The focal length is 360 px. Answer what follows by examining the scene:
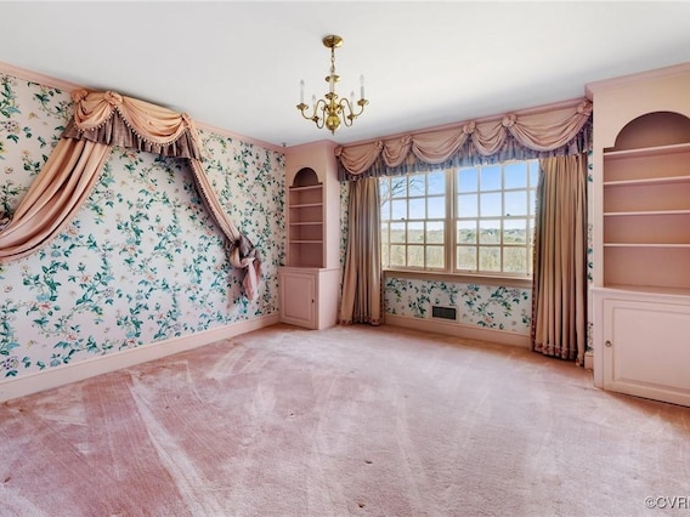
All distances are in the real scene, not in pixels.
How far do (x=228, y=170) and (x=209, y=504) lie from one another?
3470 millimetres

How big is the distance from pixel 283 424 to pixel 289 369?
95 centimetres

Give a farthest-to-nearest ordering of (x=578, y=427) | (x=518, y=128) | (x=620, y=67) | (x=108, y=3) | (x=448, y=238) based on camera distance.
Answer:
1. (x=448, y=238)
2. (x=518, y=128)
3. (x=620, y=67)
4. (x=578, y=427)
5. (x=108, y=3)

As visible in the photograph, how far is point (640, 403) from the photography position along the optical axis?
2.65m

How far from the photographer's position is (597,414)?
248cm

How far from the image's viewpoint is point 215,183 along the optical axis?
408 centimetres

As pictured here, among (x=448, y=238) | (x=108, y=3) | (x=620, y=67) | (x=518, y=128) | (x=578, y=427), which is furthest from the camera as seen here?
(x=448, y=238)

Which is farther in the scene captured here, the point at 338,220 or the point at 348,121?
the point at 338,220

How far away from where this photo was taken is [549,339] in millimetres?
3601

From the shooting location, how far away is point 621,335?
2811 mm

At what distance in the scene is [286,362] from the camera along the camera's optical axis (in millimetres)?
3428

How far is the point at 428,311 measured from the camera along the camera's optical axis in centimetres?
453

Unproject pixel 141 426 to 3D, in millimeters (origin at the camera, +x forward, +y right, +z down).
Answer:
(2247, -1293, 1067)

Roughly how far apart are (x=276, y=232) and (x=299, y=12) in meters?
3.17

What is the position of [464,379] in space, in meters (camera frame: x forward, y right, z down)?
(3.05, 0.99, 1.00)

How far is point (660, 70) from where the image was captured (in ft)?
9.10

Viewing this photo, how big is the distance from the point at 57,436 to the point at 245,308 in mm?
2474

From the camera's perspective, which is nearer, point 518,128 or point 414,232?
point 518,128

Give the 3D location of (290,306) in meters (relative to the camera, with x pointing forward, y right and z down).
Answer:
(4.88, -0.74, 0.65)

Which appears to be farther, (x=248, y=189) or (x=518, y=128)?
(x=248, y=189)

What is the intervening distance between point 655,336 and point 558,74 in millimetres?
2081

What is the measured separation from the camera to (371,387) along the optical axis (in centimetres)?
287

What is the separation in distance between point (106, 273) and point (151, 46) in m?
1.92
